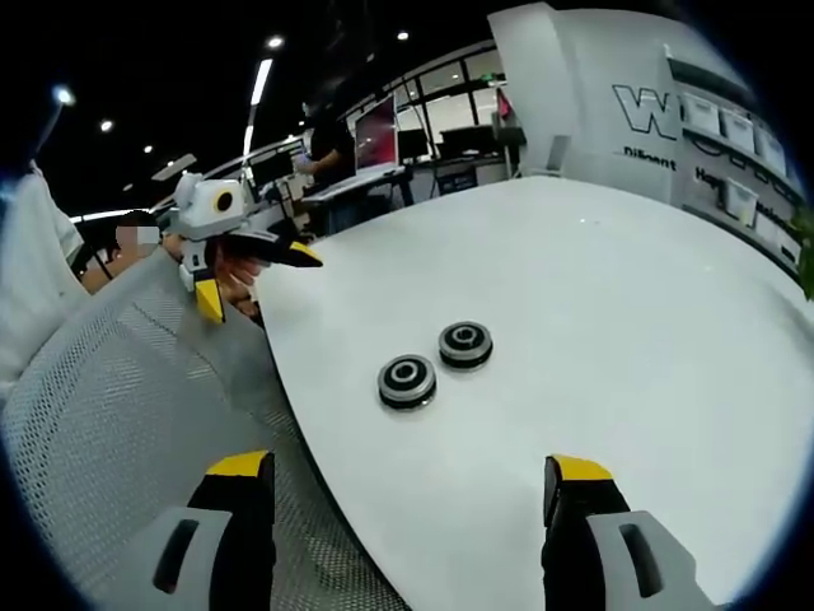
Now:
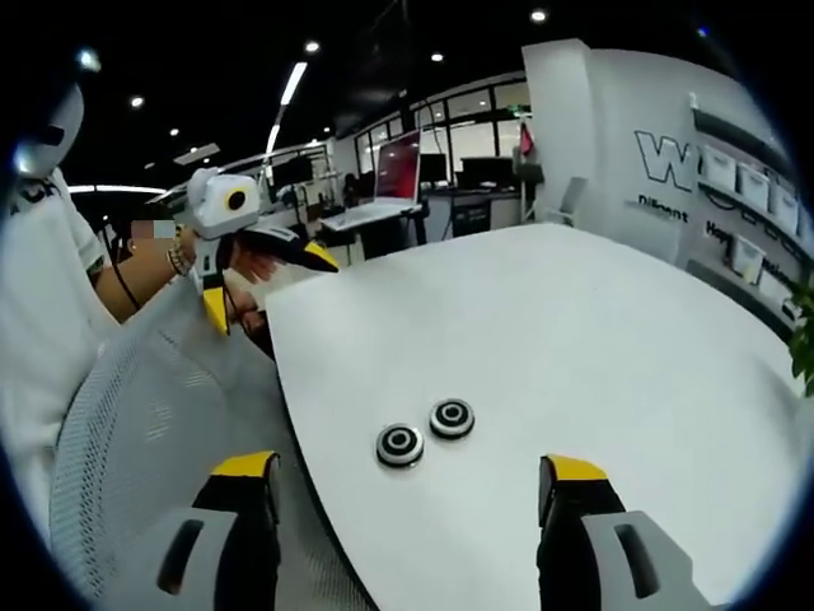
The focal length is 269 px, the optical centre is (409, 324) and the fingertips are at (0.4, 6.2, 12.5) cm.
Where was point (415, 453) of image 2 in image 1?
[425, 387]
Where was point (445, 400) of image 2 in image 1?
[455, 324]
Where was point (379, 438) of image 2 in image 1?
[381, 374]
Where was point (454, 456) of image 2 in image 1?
[473, 386]
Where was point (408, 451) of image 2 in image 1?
[417, 384]
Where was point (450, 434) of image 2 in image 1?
[465, 360]
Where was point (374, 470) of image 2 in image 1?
[377, 414]
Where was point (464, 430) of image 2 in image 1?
[481, 355]
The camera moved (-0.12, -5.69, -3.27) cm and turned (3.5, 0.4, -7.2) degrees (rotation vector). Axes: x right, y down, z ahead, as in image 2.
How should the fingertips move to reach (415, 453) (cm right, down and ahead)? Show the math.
Match in image 1: (425, 387)
Lens distortion: too large to triangulate
Estimated depth ≈ 21.2 cm
Right of the camera ≈ 0.5 cm
Down from the camera ≈ 11.0 cm
Offset = (right, down, depth) − fingertips = (0.5, 11.0, 21.2) − (0.4, 6.2, 12.5) = (0.1, 4.8, 8.7) cm
Would closing now pinch that exact spot? no
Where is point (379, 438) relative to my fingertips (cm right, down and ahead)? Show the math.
Match in image 1: (381, 374)
Lens distortion: too large to triangulate
Estimated depth ≈ 22.7 cm
Right of the camera ≈ -2.7 cm
Down from the camera ≈ 10.3 cm
Offset = (right, down, depth) − fingertips = (-2.7, 10.3, 22.7) − (0.4, 6.2, 12.5) = (-3.1, 4.1, 10.2) cm
Would closing now pinch that exact spot? no
